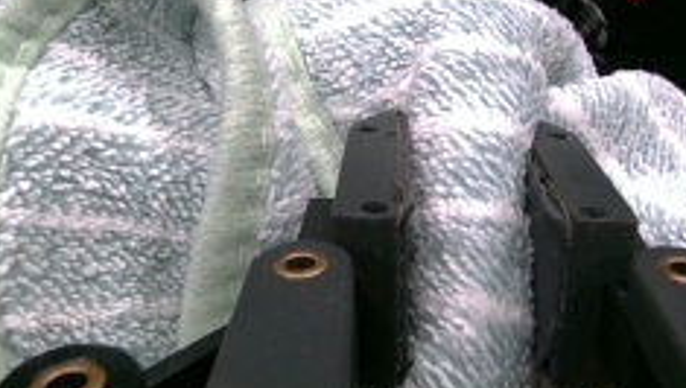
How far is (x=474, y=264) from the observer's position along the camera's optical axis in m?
0.087

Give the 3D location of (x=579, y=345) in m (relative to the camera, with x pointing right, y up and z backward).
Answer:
(0.030, -0.019, -0.079)

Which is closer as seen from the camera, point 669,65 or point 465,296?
point 465,296

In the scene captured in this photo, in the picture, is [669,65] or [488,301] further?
[669,65]

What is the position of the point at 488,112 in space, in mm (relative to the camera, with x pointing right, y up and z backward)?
(23, 13, -95)

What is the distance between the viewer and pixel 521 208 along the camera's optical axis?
3.61 inches

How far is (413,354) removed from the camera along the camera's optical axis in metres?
0.085

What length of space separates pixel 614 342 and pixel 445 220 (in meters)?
0.028

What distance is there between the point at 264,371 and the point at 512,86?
0.208 feet

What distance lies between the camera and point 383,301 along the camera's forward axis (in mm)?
79

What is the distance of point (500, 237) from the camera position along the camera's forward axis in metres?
0.089

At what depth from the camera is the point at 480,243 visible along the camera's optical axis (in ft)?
0.290

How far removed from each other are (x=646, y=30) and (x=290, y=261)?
6.130 ft

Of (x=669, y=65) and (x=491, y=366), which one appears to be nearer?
(x=491, y=366)

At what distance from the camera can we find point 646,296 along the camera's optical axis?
6.6 centimetres

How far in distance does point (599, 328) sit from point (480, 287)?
0.054 ft

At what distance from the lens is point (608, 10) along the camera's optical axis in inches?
66.02

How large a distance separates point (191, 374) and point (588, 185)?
5.4 cm

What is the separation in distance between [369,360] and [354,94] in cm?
5.0

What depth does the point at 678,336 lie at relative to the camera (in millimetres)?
60

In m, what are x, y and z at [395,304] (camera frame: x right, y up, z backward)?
(0.007, -0.014, -0.079)
